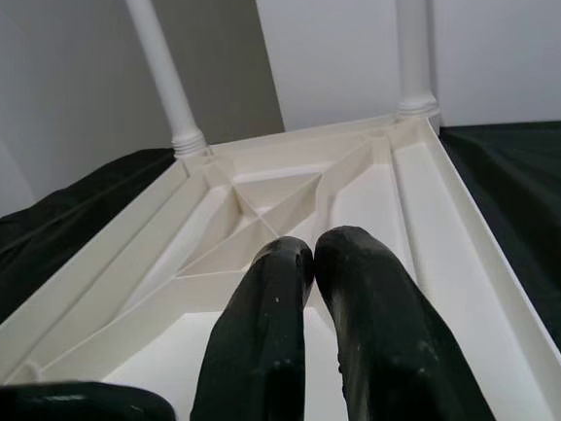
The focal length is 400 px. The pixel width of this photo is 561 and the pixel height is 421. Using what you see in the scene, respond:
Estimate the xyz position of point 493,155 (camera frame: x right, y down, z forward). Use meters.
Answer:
(0.223, -0.058, 0.412)

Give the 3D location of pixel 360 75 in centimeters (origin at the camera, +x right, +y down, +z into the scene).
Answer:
(10.2, -17.5, 50.6)

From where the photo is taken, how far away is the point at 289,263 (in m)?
0.079

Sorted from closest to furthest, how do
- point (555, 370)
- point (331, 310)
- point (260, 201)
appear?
point (331, 310) → point (555, 370) → point (260, 201)

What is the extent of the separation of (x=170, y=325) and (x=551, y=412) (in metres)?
0.223

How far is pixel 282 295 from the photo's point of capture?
7.0 cm

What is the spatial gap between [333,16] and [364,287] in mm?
493

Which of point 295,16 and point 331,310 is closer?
point 331,310

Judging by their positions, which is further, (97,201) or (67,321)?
(97,201)

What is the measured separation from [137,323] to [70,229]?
0.964 feet

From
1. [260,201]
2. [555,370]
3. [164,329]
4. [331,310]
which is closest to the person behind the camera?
[331,310]

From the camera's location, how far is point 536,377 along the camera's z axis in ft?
0.579

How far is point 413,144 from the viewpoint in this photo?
47.4 cm

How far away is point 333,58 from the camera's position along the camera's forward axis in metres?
0.513

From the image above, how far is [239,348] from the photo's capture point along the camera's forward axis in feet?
0.204

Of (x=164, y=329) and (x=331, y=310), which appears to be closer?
(x=331, y=310)

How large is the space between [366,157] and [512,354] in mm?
289

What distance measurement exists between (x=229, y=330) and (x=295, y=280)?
0.015m

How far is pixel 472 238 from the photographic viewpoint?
278 mm

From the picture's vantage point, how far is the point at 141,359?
25.7cm

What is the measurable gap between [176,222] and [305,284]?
0.371 m

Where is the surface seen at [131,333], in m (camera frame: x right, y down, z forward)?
(-0.101, 0.083, 0.267)

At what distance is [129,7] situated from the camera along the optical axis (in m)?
0.530
